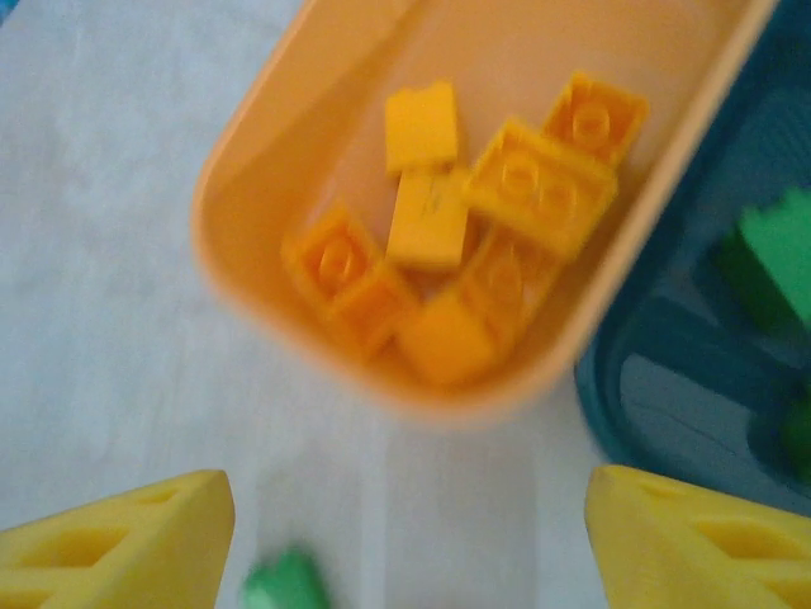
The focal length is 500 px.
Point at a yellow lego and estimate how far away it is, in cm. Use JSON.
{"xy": [534, 184], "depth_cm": 18.3}
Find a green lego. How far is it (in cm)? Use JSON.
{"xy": [764, 259], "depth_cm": 17.4}
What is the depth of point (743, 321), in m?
0.20
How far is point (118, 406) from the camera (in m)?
0.27
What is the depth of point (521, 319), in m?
0.19
